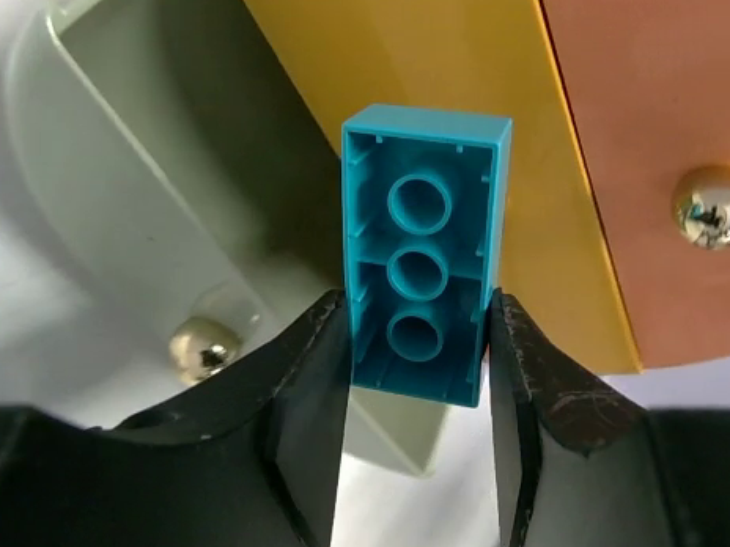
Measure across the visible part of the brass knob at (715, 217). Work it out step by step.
Physical size ≈ 2.4 cm
Opposite edges: (715, 167), (715, 249)
Size in the image = 249 - 167 = 82 px
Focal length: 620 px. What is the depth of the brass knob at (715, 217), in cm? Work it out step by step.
Depth = focal length · physical size / size in the image = 620 · 2.4 / 82 = 18.1 cm
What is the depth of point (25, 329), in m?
0.209
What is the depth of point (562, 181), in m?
0.189
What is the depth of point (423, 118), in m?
0.125
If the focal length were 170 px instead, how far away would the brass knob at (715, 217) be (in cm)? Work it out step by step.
Depth = focal length · physical size / size in the image = 170 · 2.4 / 82 = 5.0 cm
